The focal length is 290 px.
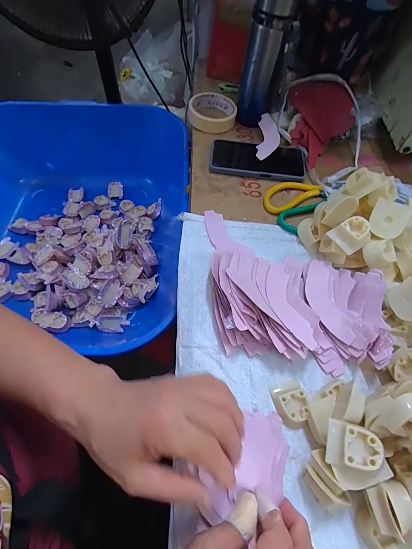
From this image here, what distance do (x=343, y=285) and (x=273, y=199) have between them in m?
0.179

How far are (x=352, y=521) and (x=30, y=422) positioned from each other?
329 mm

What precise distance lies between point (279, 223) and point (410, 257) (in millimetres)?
178

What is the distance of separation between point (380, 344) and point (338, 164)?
34.1cm

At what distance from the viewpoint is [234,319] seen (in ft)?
1.032

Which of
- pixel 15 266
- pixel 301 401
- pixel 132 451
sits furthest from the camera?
pixel 15 266

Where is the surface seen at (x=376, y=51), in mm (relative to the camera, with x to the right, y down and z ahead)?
(288, -379, 485)

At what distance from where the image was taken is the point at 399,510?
0.231m

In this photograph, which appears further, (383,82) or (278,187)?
(383,82)

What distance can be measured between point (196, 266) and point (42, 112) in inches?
23.70

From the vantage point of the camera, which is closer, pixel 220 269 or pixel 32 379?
pixel 32 379

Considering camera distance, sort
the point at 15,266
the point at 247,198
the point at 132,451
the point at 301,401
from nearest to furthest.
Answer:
1. the point at 132,451
2. the point at 301,401
3. the point at 247,198
4. the point at 15,266

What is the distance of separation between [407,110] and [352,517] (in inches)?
22.06

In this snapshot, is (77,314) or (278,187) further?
(77,314)

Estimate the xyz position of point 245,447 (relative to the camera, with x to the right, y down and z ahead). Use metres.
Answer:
(0.039, 0.168, 0.278)

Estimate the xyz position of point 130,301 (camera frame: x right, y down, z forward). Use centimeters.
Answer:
(-15.2, 5.4, 57.6)

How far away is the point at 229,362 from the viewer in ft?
1.086

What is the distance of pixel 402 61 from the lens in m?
0.480

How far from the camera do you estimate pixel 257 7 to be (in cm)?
42.2

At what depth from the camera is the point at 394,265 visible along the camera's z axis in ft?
1.284

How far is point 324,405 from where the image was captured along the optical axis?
0.298 m

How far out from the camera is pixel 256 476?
26.7 centimetres

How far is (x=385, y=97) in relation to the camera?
51.9cm
